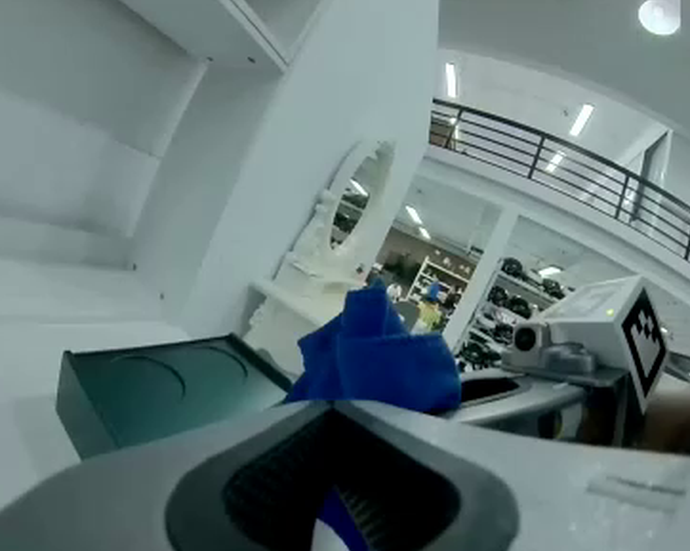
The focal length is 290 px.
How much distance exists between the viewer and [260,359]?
395 millimetres

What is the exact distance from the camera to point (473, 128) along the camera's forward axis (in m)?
3.479

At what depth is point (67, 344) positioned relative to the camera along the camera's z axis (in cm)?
28.9

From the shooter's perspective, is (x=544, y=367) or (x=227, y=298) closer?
(x=544, y=367)

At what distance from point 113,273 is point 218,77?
470 mm

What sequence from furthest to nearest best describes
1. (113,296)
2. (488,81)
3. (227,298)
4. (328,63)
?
1. (488,81)
2. (227,298)
3. (328,63)
4. (113,296)

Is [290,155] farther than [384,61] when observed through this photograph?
No

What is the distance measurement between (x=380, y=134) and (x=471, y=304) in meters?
2.646

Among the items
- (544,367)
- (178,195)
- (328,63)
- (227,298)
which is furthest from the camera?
(227,298)

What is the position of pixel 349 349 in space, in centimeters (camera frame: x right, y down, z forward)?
(0.2, 3.3, 12.6)

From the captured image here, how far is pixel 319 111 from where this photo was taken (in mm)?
894

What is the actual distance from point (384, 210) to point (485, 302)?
235.6cm

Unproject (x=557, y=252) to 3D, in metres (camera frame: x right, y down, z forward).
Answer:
(2.898, -0.280, 3.450)

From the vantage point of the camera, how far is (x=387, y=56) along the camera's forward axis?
3.408 feet

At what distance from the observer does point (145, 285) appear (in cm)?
52.2

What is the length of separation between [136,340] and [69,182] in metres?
0.341

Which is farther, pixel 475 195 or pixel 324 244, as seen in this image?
pixel 475 195

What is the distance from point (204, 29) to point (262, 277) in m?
0.862

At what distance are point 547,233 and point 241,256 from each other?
12.211ft

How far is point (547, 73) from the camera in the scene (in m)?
3.295

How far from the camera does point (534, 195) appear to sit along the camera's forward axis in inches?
120.43

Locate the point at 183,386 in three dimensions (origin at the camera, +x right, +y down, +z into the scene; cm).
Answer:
(-17.4, 12.4, 27.9)

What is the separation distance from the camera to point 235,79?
466 millimetres
